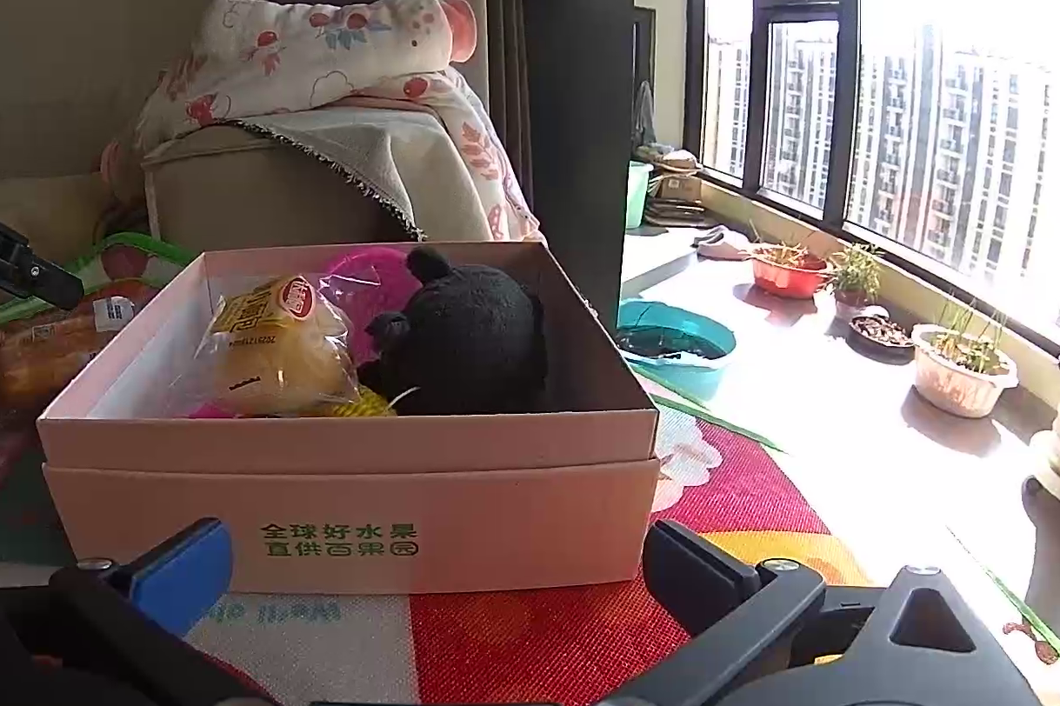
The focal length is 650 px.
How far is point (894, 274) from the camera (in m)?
1.846
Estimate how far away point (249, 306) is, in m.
0.273
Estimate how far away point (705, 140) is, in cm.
327.7
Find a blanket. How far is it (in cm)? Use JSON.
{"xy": [259, 61], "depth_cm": 52.1}
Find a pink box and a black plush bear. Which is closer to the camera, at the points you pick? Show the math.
Pink box: pixel (394, 504), depth: about 19.0 cm
Black plush bear: pixel (467, 347), depth: about 26.2 cm
Compare the depths: 19.0 < 26.2
Closer: pink box
